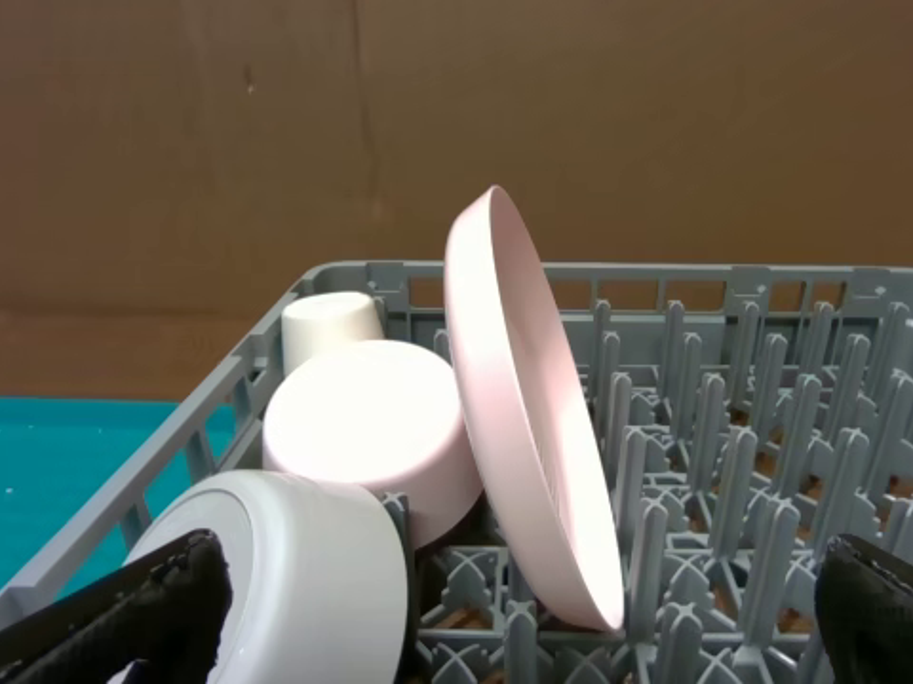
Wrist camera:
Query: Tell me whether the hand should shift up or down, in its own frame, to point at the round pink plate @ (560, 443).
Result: Down
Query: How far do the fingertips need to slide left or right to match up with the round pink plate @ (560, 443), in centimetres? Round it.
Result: Right by 2 cm
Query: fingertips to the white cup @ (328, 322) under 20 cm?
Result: No
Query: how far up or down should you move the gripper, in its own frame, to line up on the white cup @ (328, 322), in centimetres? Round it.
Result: Down by 7 cm
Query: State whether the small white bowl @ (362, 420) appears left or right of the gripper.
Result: Left
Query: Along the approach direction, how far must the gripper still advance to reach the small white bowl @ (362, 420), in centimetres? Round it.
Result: About 18 cm
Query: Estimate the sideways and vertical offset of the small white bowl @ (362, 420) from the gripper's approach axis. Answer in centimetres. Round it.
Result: Left by 8 cm, down by 8 cm
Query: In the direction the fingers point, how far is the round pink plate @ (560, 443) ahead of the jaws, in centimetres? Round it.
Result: About 21 cm
